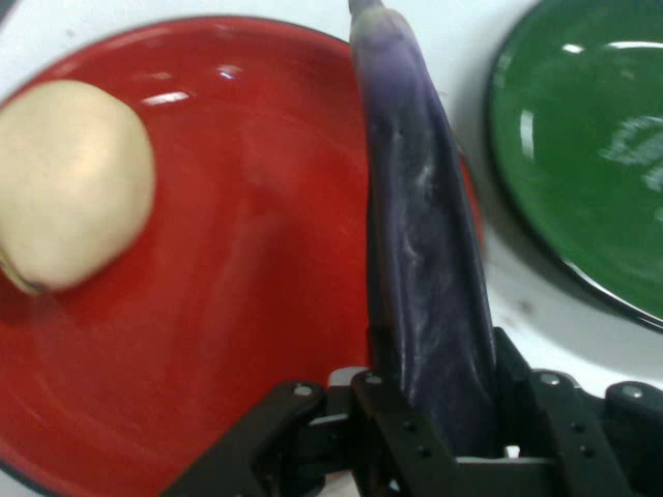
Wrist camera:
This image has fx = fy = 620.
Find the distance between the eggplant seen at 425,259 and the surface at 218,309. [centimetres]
14.9 centimeters

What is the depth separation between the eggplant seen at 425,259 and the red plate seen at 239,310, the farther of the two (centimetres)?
12.5 centimeters

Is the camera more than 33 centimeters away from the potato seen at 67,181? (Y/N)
N

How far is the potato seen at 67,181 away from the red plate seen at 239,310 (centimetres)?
9.3 centimeters

